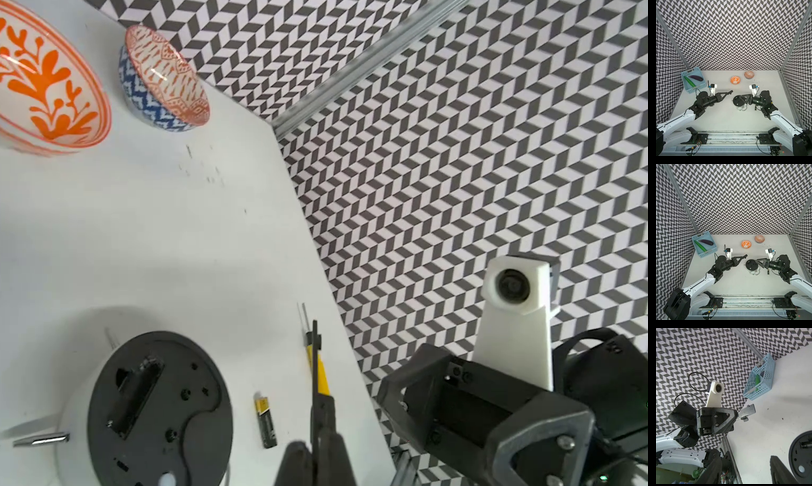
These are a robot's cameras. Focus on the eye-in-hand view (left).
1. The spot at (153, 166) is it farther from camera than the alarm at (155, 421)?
Yes
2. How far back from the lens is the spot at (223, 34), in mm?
Around 580 mm
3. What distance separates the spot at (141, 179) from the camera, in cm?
Around 38.5 cm
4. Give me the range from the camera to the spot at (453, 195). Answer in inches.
Around 28.3 in
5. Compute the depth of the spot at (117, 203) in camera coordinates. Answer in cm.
Around 33.9 cm
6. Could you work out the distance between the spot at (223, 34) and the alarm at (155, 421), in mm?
Around 566 mm
